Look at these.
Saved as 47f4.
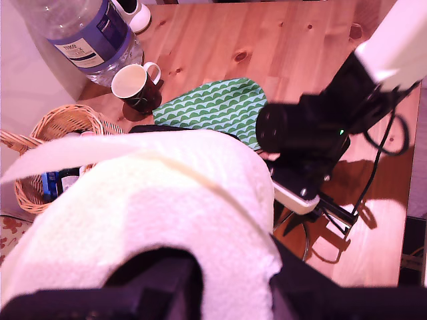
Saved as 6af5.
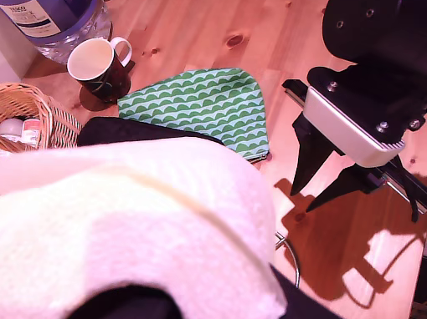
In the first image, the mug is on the left.
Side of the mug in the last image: left.
